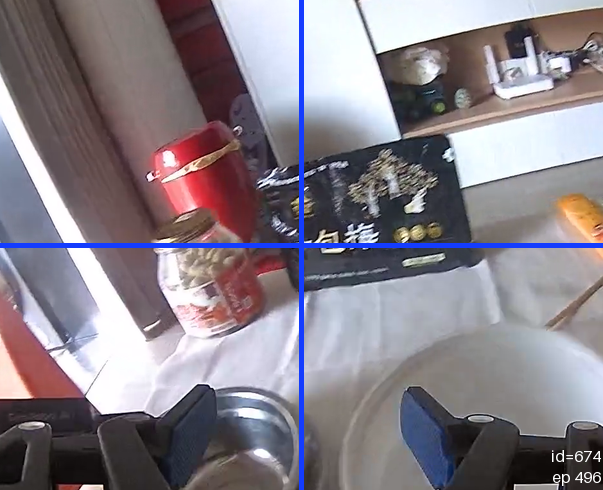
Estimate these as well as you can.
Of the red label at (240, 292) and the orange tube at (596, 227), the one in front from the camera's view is the orange tube.
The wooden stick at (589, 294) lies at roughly 41.4cm from the camera.
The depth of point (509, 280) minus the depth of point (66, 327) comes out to -125.6cm.
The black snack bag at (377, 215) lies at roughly 55.7cm from the camera.
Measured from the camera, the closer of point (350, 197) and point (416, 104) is point (350, 197).
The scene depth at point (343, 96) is 161.0cm.
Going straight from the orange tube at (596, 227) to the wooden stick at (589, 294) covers 11.2cm.
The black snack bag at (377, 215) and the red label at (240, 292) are 19.7cm apart.
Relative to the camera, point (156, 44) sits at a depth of 153.8cm.
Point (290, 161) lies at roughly 176.4cm from the camera.
